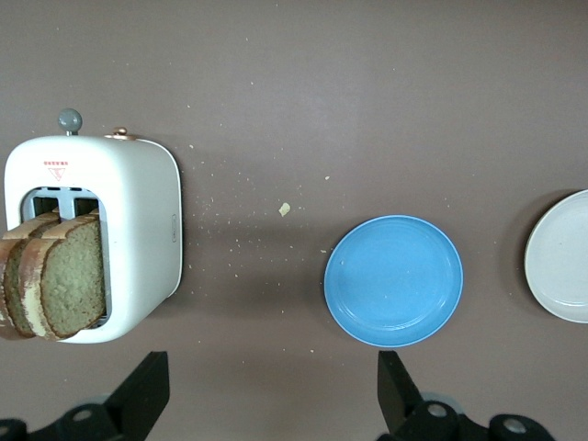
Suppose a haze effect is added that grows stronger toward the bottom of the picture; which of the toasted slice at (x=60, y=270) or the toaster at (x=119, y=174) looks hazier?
the toasted slice
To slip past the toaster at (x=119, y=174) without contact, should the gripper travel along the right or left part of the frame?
right
